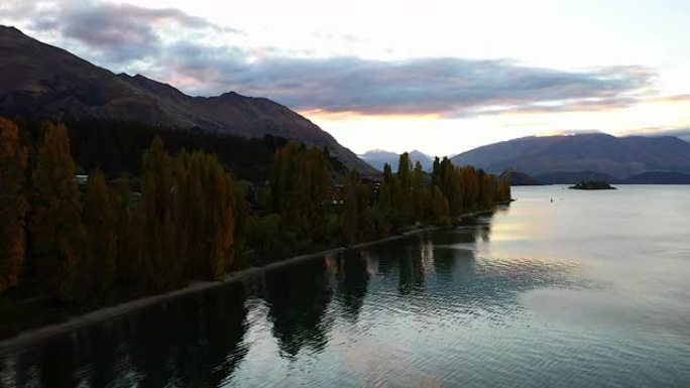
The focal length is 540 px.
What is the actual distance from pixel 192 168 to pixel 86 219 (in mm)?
15693

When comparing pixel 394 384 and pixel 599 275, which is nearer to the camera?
pixel 394 384

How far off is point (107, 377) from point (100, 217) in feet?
69.0

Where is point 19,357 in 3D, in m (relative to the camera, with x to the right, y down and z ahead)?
(-25.02, 12.57, 41.84)

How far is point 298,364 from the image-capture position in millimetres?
40562

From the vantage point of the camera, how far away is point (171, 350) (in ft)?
146

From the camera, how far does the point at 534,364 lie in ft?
128

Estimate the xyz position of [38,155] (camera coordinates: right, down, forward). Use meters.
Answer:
(-29.77, -3.73, 52.91)

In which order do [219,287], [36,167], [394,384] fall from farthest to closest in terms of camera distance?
[219,287], [36,167], [394,384]

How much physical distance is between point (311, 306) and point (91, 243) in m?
23.1

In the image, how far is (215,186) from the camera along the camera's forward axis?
226ft

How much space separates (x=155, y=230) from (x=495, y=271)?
151ft

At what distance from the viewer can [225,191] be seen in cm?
7012

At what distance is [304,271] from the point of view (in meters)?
79.3

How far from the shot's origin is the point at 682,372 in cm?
3691

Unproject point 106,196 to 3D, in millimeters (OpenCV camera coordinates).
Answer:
(-24394, 206, 55625)

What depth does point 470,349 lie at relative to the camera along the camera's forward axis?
42.7 metres

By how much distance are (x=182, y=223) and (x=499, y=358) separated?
39.7 m

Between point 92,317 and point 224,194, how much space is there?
907 inches

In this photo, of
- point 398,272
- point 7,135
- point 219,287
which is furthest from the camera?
point 398,272

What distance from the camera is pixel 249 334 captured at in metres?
48.6

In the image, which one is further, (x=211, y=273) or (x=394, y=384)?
(x=211, y=273)

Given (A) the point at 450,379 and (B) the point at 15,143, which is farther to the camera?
(B) the point at 15,143
